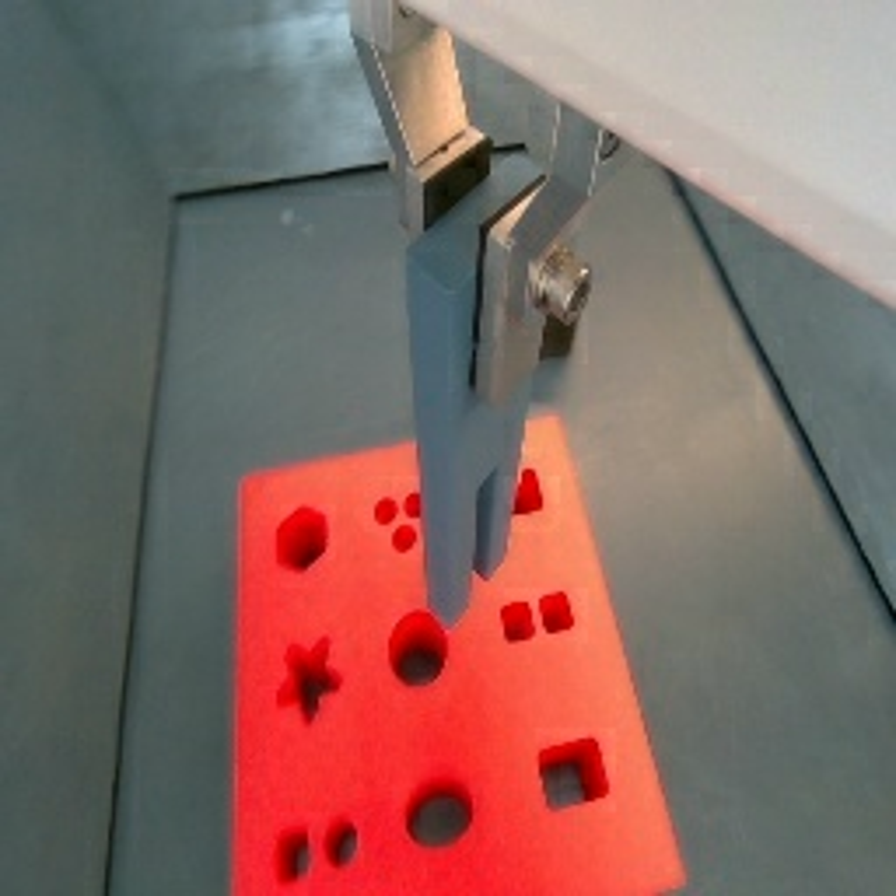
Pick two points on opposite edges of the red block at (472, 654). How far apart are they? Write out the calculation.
Real size ≈ 22.9 cm
Endpoints: (236, 654), (621, 654)
Apparent size = 621 - 236 = 385 px
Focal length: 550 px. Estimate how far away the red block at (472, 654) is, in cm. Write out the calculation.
Distance = focal length × real size / apparent size = 550 × 22.9 / 385 = 32.7 cm
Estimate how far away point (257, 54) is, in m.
0.55
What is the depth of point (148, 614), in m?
0.39
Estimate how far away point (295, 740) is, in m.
0.30
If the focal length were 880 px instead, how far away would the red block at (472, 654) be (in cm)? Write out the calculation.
Distance = focal length × real size / apparent size = 880 × 22.9 / 385 = 52.3 cm
